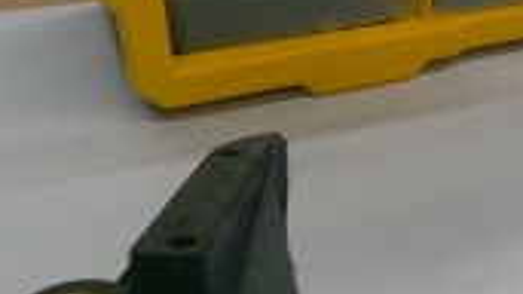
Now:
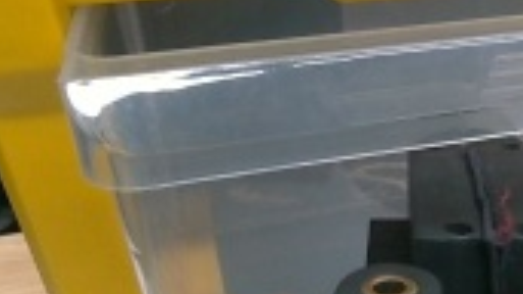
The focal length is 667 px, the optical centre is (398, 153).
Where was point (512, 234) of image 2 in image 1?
out of view
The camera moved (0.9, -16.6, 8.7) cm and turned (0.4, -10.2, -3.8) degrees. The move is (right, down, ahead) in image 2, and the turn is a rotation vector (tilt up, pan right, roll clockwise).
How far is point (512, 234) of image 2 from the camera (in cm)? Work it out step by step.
Same point in image 1: out of view, so can't triangulate
Estimated depth ≈ 8.4 cm
